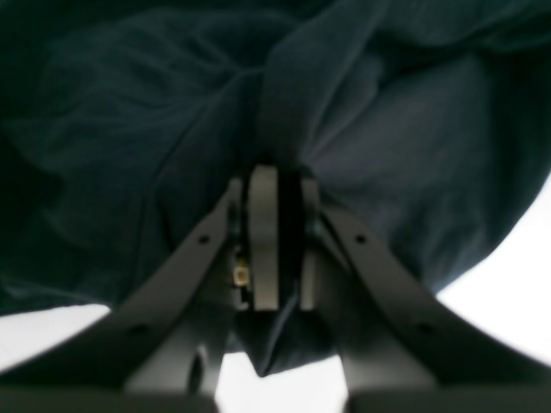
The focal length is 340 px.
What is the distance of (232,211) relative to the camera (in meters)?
0.10

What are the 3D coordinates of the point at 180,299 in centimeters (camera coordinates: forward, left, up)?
(6.5, 1.8, -1.8)

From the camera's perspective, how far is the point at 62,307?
171 millimetres

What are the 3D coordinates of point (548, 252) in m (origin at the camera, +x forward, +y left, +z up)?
(0.205, -0.171, -0.029)

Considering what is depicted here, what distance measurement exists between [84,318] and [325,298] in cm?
14.0

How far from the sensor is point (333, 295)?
85 millimetres

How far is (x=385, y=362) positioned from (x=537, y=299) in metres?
0.20

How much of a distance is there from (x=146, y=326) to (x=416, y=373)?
44 millimetres

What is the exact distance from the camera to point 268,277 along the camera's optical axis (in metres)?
0.10

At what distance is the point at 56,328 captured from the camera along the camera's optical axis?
0.17 meters

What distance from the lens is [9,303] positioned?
0.17 metres

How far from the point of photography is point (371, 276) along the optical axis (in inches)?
2.74

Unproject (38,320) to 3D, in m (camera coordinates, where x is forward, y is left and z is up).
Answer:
(0.172, 0.121, -0.058)

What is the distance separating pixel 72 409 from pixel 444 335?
53 millimetres

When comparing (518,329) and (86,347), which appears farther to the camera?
(518,329)

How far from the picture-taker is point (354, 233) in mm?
85

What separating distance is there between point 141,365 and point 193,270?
0.03m

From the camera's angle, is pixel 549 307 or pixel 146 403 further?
pixel 549 307

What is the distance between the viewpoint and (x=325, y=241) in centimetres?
8.7

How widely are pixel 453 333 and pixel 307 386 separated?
15.2cm

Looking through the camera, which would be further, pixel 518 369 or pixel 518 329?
pixel 518 329
